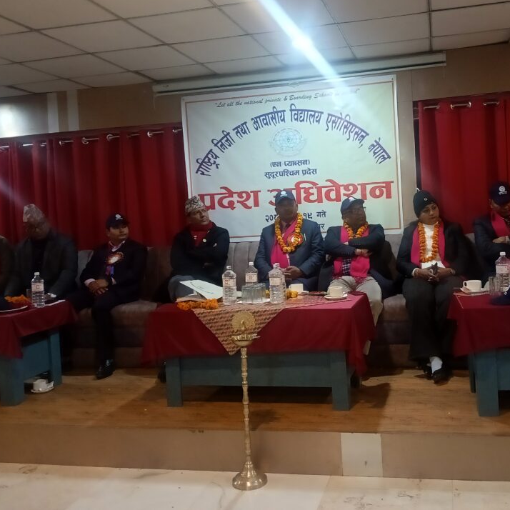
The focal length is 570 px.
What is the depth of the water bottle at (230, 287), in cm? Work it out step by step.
Edges: (229, 265), (229, 305)
Actual size ~ 25.3 cm
Size in pixels = 305 - 265 = 40 px
Depth = focal length * actual size / size in pixels = 570 * 25.3 / 40 = 360.5 cm
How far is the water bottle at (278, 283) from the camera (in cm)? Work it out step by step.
Edges: (276, 263), (278, 303)
Actual size ~ 24.4 cm
Size in pixels = sqrt((278 - 276)**2 + (303 - 263)**2) = 40 px
Depth = focal length * actual size / size in pixels = 570 * 24.4 / 40 = 347.7 cm
